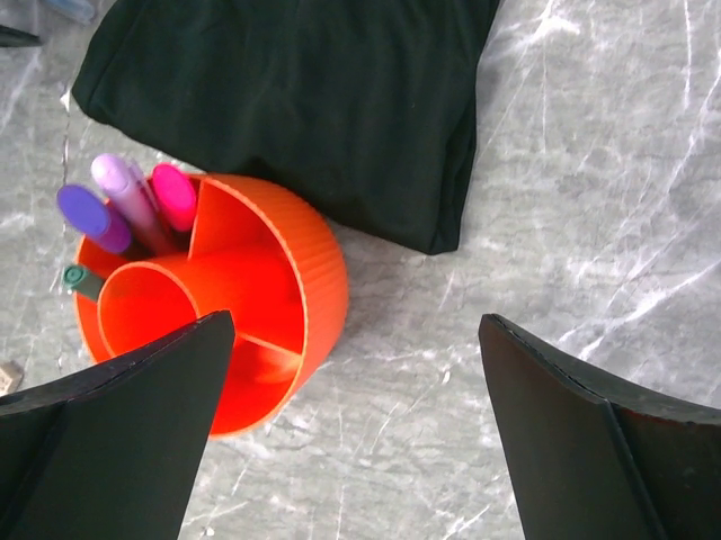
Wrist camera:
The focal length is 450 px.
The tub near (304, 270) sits 80 millimeters from the gripper's fingertips.
